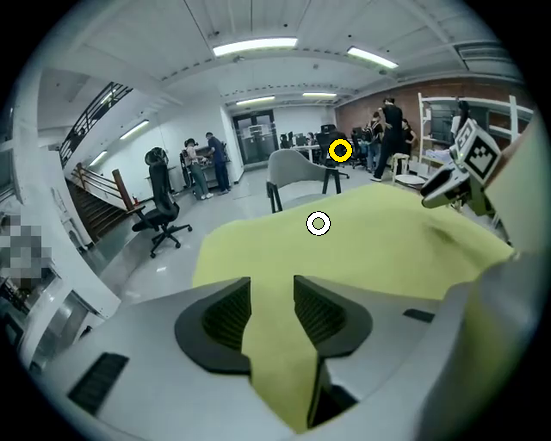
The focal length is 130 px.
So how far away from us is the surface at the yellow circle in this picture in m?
2.25 metres
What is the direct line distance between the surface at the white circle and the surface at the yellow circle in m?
2.69 metres
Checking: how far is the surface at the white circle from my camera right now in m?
0.27 metres
